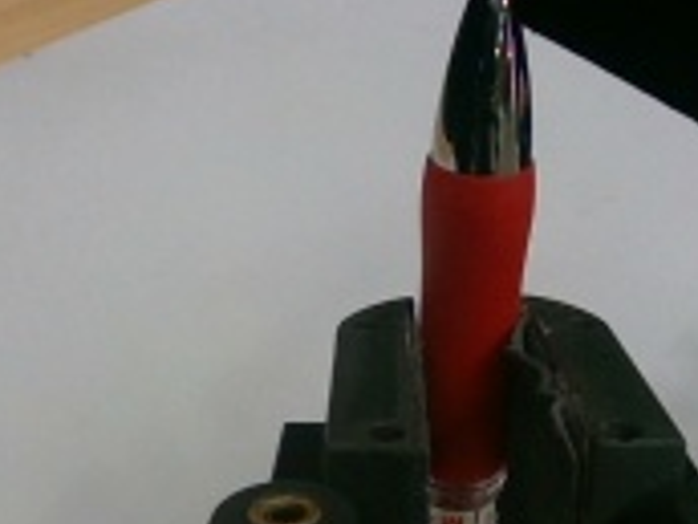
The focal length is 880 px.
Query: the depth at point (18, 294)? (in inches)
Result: 11.0 in
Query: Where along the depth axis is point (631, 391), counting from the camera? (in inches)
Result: 3.3 in
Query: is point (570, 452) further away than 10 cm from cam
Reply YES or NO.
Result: NO
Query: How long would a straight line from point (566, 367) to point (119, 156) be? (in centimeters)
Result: 27.1 cm
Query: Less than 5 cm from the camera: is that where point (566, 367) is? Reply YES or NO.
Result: NO
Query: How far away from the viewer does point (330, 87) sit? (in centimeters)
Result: 38.7 cm
